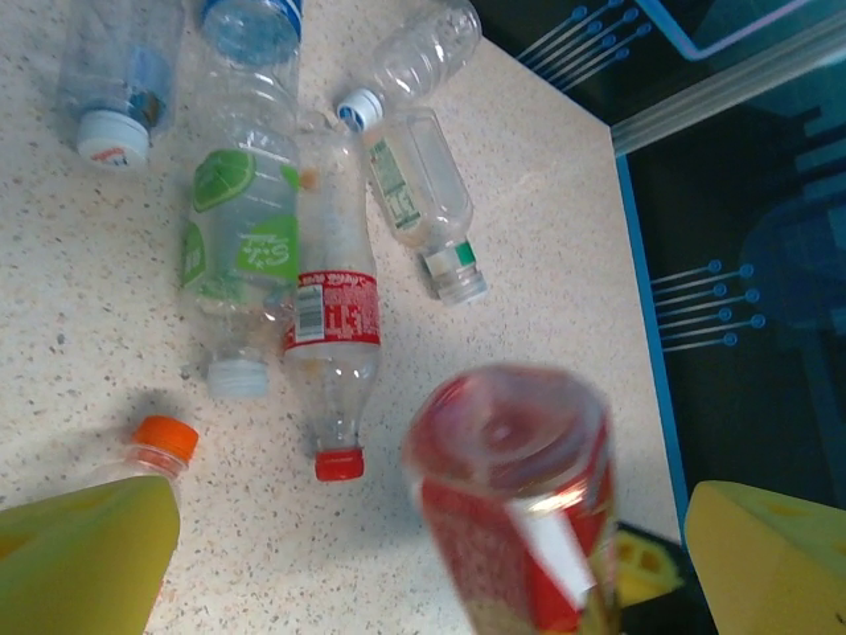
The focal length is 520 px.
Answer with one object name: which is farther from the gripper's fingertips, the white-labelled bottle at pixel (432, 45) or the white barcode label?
The white-labelled bottle.
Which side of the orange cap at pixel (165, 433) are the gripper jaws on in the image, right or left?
Right.
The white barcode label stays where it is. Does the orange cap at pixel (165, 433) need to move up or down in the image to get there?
Up.
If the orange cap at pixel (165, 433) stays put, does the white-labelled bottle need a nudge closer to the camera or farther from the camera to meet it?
Closer.
